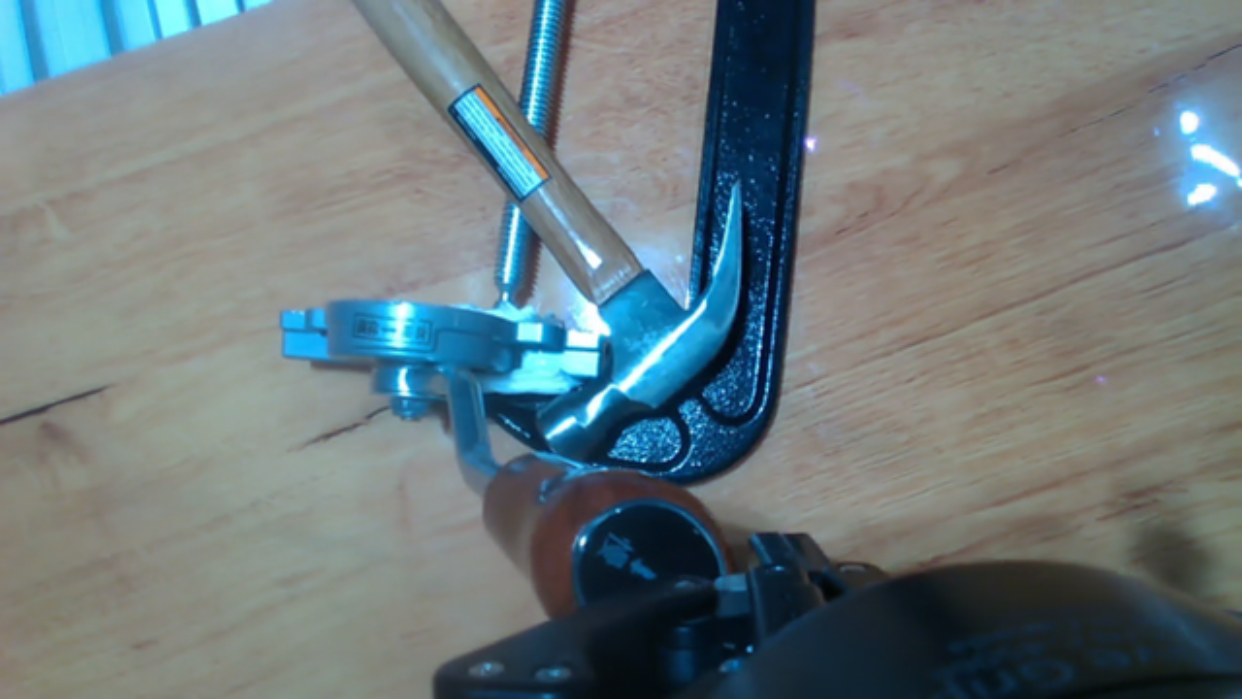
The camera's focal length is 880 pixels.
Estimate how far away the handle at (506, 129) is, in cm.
38.8
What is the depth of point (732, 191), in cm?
37.2
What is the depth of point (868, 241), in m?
0.411
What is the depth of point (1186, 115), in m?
0.401
